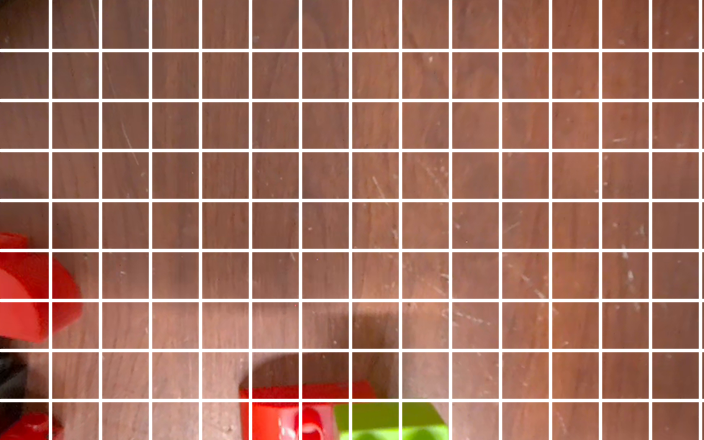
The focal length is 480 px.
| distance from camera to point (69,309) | 15.2 centimeters |
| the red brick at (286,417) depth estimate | 15.6 centimeters |
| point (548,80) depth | 18.8 centimeters |
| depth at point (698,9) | 19.5 centimeters |
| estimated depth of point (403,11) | 17.8 centimeters |
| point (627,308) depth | 19.7 centimeters |
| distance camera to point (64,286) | 15.3 centimeters |
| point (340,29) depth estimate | 17.4 centimeters |
